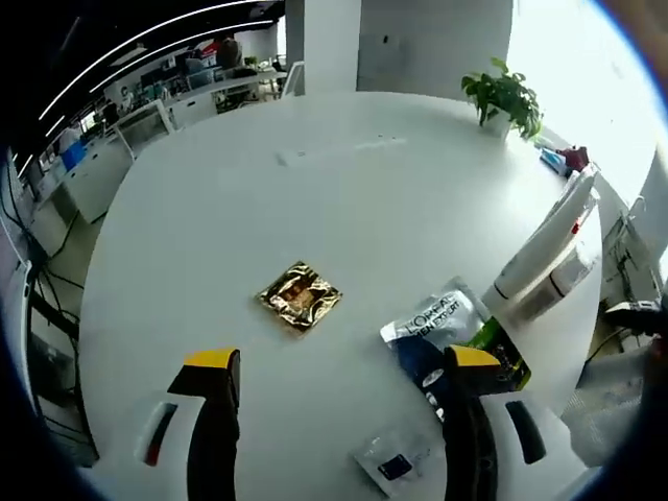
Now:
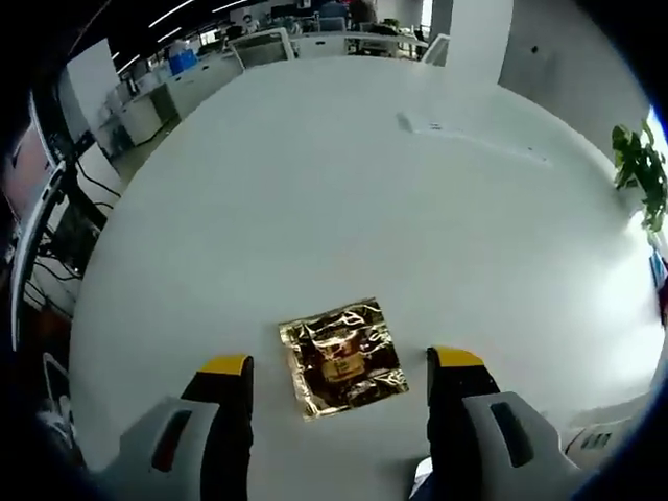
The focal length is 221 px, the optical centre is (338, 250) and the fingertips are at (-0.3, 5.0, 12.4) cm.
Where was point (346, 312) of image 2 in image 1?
[289, 273]
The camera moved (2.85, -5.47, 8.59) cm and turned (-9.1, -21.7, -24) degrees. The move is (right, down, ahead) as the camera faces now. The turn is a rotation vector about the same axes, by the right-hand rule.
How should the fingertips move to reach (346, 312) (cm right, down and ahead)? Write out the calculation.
Same point in image 1: (289, 273)
Lens distortion: small
Without the rotation = (289, 273) rotated by (9.1, 21.7, 24) degrees = (374, 234)
Shift in y = 234 - 312 = -78 px
Pixels from centre = 234 - 250 = -16 px
Depth = (focal length * move down - pixels from centre * move ahead) / shift = (221 * (-5.47) - (-16) * 8.59) / (-78) = (-1208.87 - (-137.44)) / (-78) = -1071.43 / (-78) = 13.7 cm
Right of the camera ≈ 0.5 cm
Down from the camera ≈ 4.0 cm
Offset = (right, down, depth) - fingertips = (0.5, 4.0, 13.7) - (-0.3, 5.0, 12.4) = (0.8, -1.0, 1.3) cm
Between the fingers? maybe
